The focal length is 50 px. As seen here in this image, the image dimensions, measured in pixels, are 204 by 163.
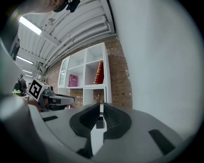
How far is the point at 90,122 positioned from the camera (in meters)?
0.074

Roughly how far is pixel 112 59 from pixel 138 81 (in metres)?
0.608

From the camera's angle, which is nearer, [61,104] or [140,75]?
[61,104]

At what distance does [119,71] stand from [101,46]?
0.497 metres

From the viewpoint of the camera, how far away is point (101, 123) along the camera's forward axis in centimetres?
43.0

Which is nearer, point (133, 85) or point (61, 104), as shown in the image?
point (61, 104)

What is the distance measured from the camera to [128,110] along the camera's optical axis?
0.067 meters

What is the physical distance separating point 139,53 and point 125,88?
0.522 m

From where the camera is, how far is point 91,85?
21.01 inches

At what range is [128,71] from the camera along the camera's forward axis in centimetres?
71.4

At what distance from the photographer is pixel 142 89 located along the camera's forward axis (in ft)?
1.142

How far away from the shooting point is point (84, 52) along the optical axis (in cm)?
76.9

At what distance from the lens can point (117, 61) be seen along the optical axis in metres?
0.801

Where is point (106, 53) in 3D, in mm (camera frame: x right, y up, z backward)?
(80, 436, -721)

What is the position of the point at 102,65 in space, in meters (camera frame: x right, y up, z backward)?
(0.006, 0.170, -0.541)

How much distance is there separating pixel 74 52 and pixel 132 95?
6.152ft

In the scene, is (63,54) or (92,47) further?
(63,54)
